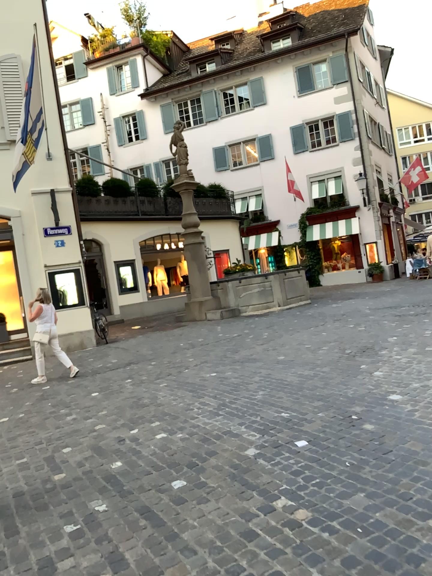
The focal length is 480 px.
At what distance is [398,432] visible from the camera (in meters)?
3.44

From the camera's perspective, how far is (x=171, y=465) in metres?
3.40

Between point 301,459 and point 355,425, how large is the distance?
0.68m

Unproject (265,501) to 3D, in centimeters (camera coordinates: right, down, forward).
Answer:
(29, 126, 273)

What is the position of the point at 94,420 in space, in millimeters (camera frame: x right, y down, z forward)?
(-1188, 1371, 4723)

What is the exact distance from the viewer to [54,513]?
2949 mm

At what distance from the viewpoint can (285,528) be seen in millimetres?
2451

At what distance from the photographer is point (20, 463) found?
12.6 feet

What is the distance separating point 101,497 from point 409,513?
184 centimetres

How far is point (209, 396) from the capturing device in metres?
4.94

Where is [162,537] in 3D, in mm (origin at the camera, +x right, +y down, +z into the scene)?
(-279, 1348, 2521)

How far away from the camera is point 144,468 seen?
3422 mm

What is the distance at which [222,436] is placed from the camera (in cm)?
381

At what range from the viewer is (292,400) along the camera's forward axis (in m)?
4.43
